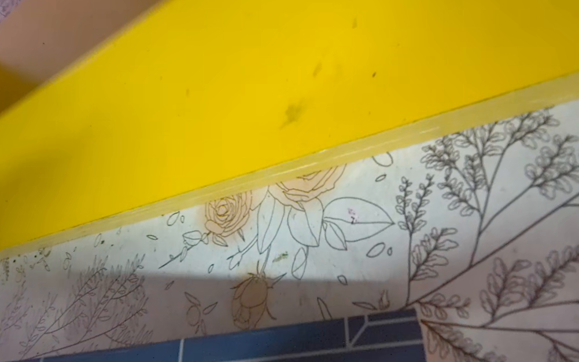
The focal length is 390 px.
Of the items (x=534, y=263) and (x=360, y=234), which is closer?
(x=534, y=263)

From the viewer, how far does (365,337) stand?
0.323ft

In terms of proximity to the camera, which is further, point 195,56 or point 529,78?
point 195,56

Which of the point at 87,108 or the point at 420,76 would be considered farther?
the point at 87,108

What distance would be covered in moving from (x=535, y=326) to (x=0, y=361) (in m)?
0.288

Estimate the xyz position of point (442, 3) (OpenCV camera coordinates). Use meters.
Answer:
(0.044, -0.047, 0.113)

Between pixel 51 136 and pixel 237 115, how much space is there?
157 mm

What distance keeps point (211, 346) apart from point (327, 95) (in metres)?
0.081

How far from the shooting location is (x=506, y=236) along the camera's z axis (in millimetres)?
95

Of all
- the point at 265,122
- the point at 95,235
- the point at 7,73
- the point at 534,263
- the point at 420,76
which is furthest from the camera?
the point at 7,73

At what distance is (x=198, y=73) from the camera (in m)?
0.177

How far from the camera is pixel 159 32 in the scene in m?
0.206

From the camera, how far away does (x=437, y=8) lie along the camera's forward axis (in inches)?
4.47

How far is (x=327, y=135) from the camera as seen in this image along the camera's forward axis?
0.410ft

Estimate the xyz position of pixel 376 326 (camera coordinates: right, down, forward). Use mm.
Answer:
(23, 36, 99)

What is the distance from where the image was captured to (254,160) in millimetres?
142

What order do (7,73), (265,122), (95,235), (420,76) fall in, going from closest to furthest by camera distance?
1. (420,76)
2. (265,122)
3. (95,235)
4. (7,73)

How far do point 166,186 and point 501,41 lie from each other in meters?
0.132

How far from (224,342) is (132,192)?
0.318 feet

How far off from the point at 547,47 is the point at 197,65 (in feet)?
0.441

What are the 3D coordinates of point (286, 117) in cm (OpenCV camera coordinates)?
(0.0, -2.0, 13.8)

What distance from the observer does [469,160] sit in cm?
10.7

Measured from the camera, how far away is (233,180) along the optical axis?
0.148 meters
